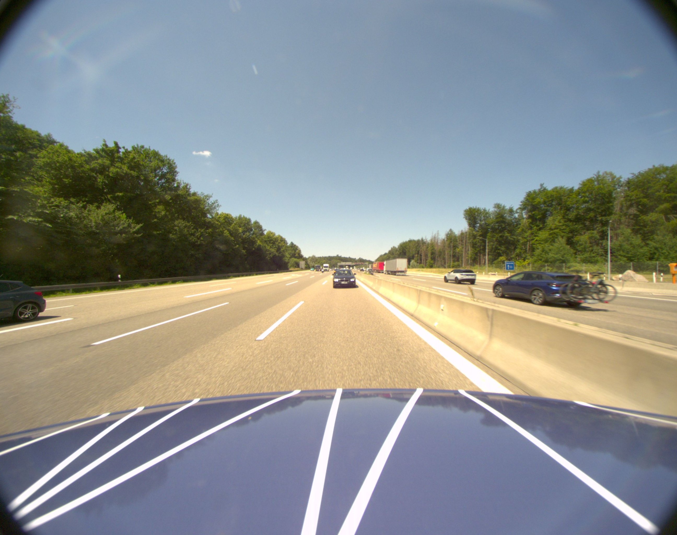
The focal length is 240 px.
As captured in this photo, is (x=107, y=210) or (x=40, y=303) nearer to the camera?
(x=40, y=303)

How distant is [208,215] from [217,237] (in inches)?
236

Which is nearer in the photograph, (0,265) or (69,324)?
(69,324)

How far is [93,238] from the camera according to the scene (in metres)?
22.7

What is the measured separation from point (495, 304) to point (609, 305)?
4.14 m

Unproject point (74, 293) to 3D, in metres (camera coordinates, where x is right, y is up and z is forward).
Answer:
(-19.66, -1.74, 17.62)

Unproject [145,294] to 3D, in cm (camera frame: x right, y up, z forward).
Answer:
(-1428, -177, 1744)

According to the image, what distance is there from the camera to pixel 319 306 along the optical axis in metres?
10.2

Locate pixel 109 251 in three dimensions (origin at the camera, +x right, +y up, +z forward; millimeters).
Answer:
(-23476, 1841, 24175)

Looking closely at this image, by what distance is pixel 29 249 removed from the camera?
763 inches

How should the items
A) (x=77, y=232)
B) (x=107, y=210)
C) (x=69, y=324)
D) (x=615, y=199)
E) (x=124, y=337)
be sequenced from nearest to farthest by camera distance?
(x=124, y=337) → (x=69, y=324) → (x=77, y=232) → (x=107, y=210) → (x=615, y=199)

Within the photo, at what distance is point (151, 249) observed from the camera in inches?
1159

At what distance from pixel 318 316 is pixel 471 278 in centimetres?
2070

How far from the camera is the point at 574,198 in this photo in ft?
186

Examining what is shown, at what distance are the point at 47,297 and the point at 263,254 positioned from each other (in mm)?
63655

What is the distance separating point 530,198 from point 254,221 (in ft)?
267

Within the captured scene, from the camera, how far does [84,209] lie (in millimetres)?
25572

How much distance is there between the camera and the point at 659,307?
23.9 ft

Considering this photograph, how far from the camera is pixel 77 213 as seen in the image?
22585mm

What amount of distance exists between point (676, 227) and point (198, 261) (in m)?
86.3

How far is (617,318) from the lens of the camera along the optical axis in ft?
29.4

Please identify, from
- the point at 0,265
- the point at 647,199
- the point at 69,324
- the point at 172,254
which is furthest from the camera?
the point at 647,199
